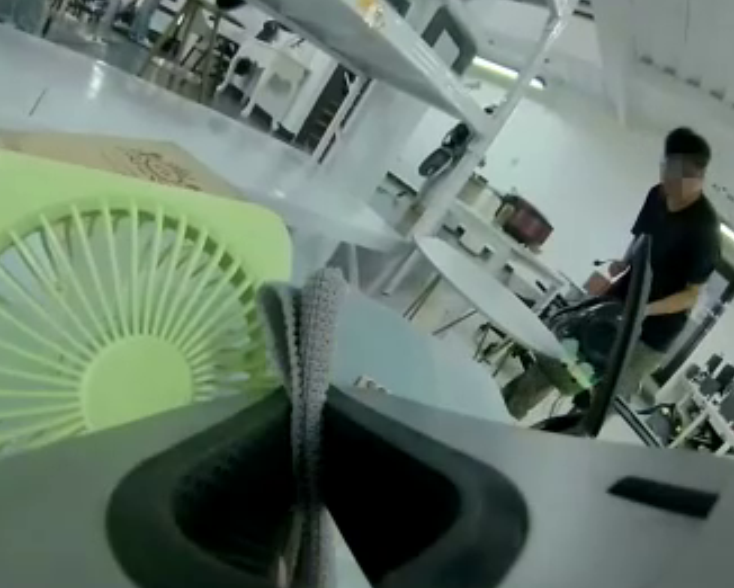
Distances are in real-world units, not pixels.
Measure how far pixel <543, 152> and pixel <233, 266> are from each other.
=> About 508.1cm.
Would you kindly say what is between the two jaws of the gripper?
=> A folded grey cloth
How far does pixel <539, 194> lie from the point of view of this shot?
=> About 426.8cm.
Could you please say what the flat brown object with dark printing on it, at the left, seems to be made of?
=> Cardboard
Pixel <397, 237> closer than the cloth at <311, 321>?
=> No.
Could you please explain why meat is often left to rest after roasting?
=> Resting helps the meat keep more of its juices when it is cut.
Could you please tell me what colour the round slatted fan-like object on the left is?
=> Light green
